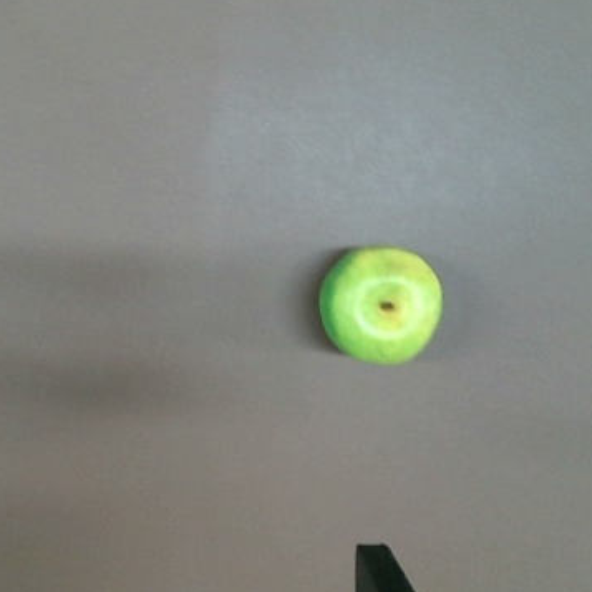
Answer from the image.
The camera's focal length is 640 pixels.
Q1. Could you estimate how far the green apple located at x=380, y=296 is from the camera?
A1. 40.4 cm.

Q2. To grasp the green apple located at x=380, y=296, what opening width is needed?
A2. 7.5 cm.

